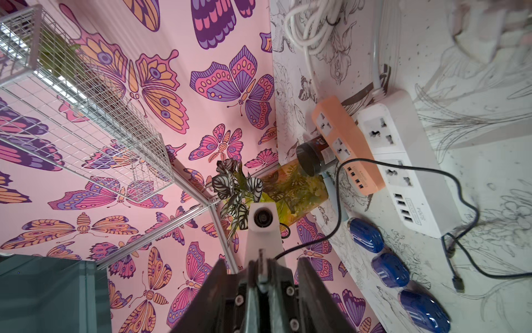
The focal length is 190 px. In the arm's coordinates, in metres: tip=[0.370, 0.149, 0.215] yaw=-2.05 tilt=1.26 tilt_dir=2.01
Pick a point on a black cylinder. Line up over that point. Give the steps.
Black cylinder: pixel (312, 157)
Where the gripper would land: right of the image
Offset right in the image ≈ -0.069 m
Offset up in the image ≈ -0.252 m
Image right, in the arm's axes = (cos(yaw), sin(yaw)) = (cos(-2.05), sin(-2.05)) = (-0.461, -0.887)
Image up, in the arm's axes = (-sin(yaw), cos(yaw)) = (0.887, -0.461)
Move = offset right × image right + offset up × image up = -0.069 × (-0.461, -0.887) + (-0.252) × (0.887, -0.461) = (-0.192, 0.177) m
New position = tip + move = (0.370, 0.149) + (-0.192, 0.177) = (0.178, 0.326) m
Distance to move = √((-0.192)² + 0.177²) = 0.261 m
Already lined up (within 0.02 m)? 0.261 ≥ 0.02, so no
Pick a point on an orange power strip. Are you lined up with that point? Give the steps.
Orange power strip: pixel (345, 144)
Where the gripper would land: right of the image
Offset right in the image ≈ -0.051 m
Offset up in the image ≈ -0.172 m
Image right, in the arm's axes = (cos(yaw), sin(yaw)) = (cos(-2.05), sin(-2.05)) = (-0.461, -0.887)
Image up, in the arm's axes = (-sin(yaw), cos(yaw)) = (0.887, -0.461)
Move = offset right × image right + offset up × image up = -0.051 × (-0.461, -0.887) + (-0.172) × (0.887, -0.461) = (-0.129, 0.125) m
New position = tip + move = (0.370, 0.149) + (-0.129, 0.125) = (0.241, 0.274) m
Distance to move = √((-0.129)² + 0.125²) = 0.180 m
Lined up (within 0.02 m)? 0.180 ≥ 0.02, so no
